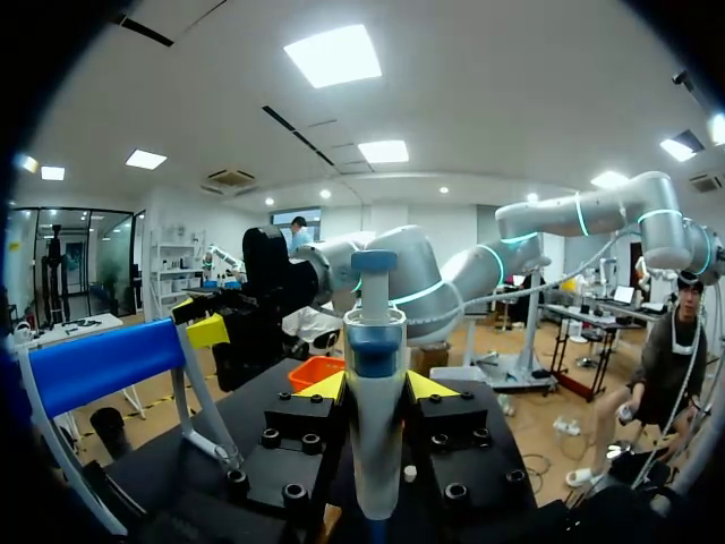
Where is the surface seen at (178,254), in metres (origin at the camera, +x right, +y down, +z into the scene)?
(-3.734, -0.553, 3.448)

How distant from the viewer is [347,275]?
36.1 centimetres

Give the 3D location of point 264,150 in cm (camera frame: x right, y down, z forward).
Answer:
(-146.4, -178.1, 261.8)

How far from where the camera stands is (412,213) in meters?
5.21

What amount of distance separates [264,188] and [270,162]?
1187 millimetres

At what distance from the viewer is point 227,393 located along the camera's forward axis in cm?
161.5

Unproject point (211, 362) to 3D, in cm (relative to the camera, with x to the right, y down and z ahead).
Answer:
(-183.8, 89.0, 216.0)

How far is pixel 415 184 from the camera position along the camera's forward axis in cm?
401.0

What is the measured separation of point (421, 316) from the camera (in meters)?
0.33

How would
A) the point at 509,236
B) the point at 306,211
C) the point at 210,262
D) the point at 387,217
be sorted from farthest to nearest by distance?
the point at 306,211 > the point at 387,217 > the point at 210,262 > the point at 509,236

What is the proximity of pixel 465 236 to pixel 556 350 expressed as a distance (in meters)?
3.63

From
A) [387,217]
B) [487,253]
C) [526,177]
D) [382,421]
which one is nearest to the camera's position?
[382,421]

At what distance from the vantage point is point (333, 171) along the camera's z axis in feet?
11.99

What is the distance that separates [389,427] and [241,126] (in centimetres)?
294.5

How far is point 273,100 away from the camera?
1.61 meters

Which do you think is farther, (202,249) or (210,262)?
(202,249)

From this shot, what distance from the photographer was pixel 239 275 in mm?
2505

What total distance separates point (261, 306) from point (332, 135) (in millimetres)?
2887

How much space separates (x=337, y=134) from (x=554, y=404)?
140.85 inches

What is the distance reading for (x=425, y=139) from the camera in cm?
255.1

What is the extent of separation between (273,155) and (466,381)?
3475 millimetres

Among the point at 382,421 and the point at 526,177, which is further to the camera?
the point at 526,177

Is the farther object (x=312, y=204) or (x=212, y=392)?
(x=312, y=204)
